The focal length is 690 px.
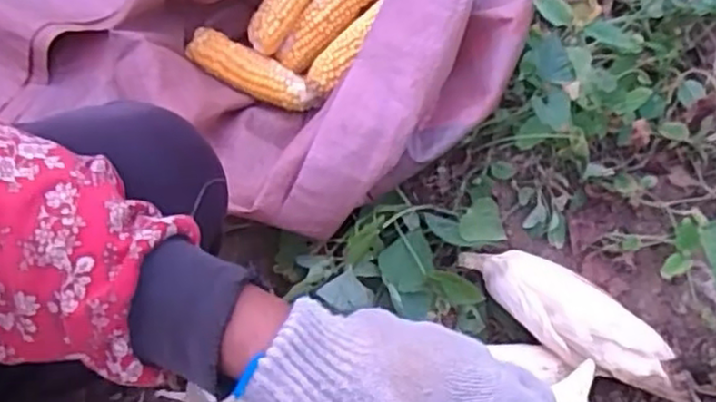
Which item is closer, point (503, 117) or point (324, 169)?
point (324, 169)

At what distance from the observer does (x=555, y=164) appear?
78.5 centimetres

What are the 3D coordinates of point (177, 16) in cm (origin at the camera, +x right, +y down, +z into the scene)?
(-20.1, -20.5, 75.6)

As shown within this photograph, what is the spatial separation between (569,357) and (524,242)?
13.0 cm

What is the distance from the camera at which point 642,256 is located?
2.596 ft

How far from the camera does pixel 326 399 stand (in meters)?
0.271

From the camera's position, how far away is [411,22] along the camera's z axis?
68.1 centimetres

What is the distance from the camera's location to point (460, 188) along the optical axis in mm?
766

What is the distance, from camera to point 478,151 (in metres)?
0.779

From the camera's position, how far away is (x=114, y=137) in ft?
1.277

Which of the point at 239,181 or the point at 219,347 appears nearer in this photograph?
the point at 219,347

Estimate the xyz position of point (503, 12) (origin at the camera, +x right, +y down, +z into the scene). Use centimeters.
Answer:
(15.1, -19.8, 73.7)

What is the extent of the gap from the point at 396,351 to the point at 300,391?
0.042 metres

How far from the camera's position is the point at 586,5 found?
849mm

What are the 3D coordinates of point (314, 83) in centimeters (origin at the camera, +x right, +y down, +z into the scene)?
(-4.7, -12.4, 73.2)

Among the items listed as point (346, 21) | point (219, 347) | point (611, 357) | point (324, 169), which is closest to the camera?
point (219, 347)

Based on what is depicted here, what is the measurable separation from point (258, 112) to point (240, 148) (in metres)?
0.071

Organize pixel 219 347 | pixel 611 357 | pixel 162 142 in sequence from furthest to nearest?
pixel 611 357, pixel 162 142, pixel 219 347

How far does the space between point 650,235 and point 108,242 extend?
2.204ft

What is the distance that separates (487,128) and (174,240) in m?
0.512

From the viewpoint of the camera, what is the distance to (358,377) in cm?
27.3

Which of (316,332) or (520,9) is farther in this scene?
(520,9)

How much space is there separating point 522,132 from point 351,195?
0.722 feet
